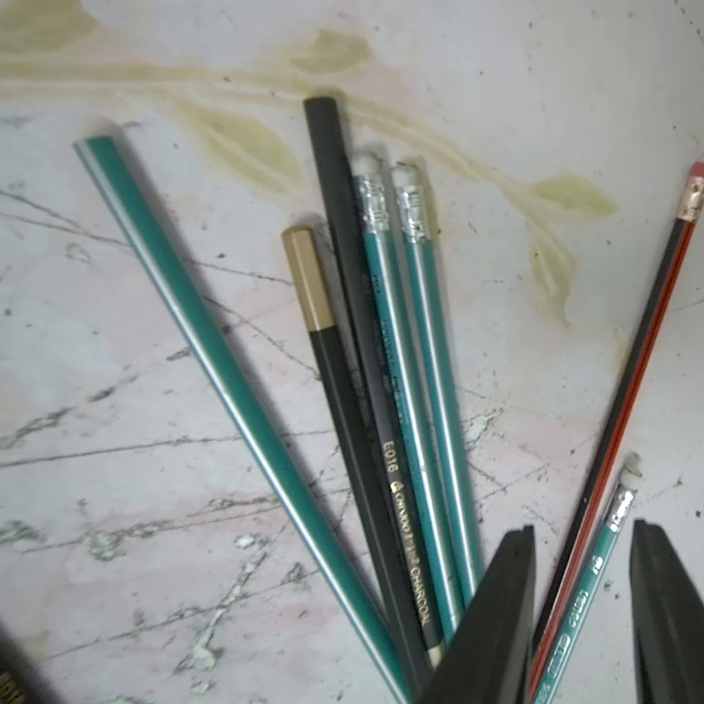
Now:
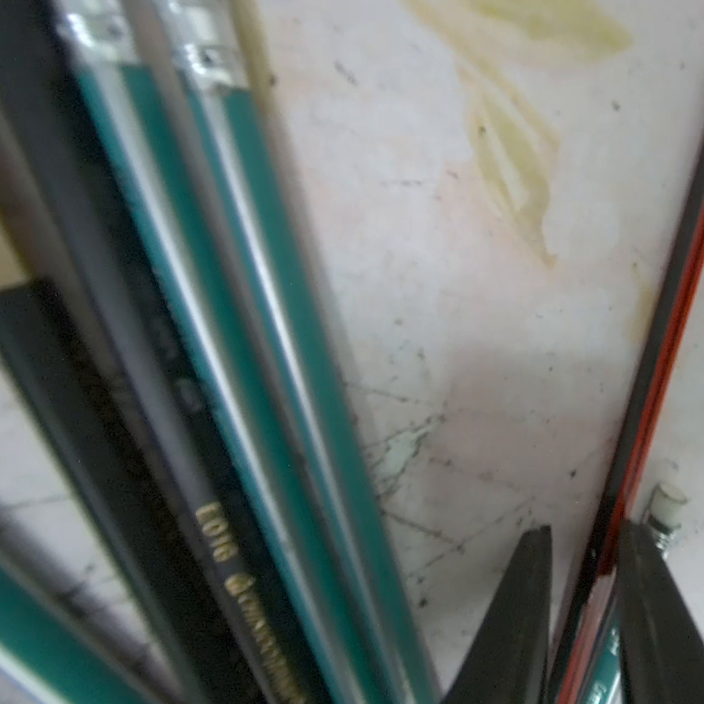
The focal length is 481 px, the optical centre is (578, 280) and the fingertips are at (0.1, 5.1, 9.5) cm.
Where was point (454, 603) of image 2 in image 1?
[497, 522]
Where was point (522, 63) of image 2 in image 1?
[559, 221]
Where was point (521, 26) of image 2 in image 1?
[560, 203]
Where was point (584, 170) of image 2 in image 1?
[589, 276]
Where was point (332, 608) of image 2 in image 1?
[438, 509]
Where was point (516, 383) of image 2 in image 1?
[543, 393]
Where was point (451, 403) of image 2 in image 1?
[507, 401]
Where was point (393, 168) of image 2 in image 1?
[490, 274]
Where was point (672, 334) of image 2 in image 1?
[637, 373]
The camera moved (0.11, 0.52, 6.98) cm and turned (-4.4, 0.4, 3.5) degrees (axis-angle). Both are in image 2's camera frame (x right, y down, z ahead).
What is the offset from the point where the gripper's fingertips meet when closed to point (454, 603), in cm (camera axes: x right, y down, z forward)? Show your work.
Match in image 1: (497, 522)
Lens distortion: small
With the camera's turn undone = (497, 522) rotated by (4.4, -0.4, -3.5) degrees = (510, 482)
Shift in y = 482 - 603 = -121 px
Pixels from centre = 482 - 280 = 202 px
Depth = (focal length * move down - pixels from centre * move ahead) / shift = (481 * 0.52 - 202 * 6.98) / (-121) = (250.12 - 1409.96) / (-121) = -1159.84 / (-121) = 9.6 cm
Right of the camera ≈ -2.5 cm
Down from the camera ≈ 6.0 cm
From the fingertips = (right, down, depth) - fingertips = (-2.5, 6.0, 9.6) - (0.1, 5.1, 9.5) = (-2.6, 0.9, 0.1) cm
Between the fingers? maybe
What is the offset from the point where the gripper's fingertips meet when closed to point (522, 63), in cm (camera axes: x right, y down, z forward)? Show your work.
Match in image 1: (559, 221)
Lens distortion: small
With the camera's turn undone = (559, 221) rotated by (4.4, -0.4, -3.5) degrees = (551, 184)
Shift in y = 184 - 63 = 121 px
Pixels from centre = 184 - 280 = -96 px
Depth = (focal length * move down - pixels from centre * move ahead) / shift = (481 * 0.52 - (-96) * 6.98) / 121 = (250.12 - (-670.08)) / 121 = 920.2 / 121 = 7.6 cm
Right of the camera ≈ -0.9 cm
Down from the camera ≈ -3.2 cm
From the fingertips = (right, down, depth) - fingertips = (-0.9, -3.2, 7.6) - (0.1, 5.1, 9.5) = (-1.0, -8.3, -1.9) cm
Between the fingers? no
